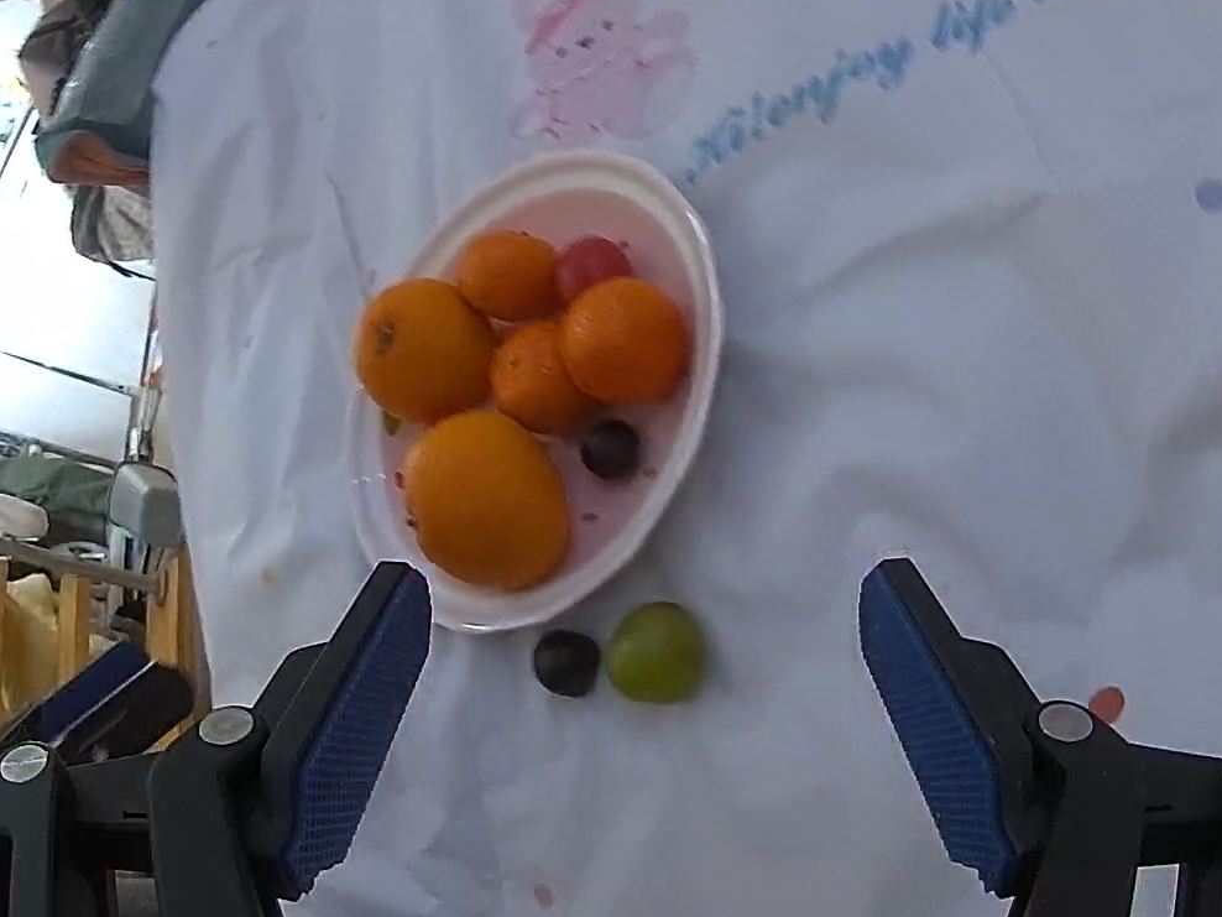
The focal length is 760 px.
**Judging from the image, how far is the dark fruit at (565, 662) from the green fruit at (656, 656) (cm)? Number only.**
4.4

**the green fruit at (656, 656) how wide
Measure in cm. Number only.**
3.1

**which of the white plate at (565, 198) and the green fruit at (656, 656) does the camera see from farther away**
white plate

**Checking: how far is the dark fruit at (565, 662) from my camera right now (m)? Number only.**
0.249

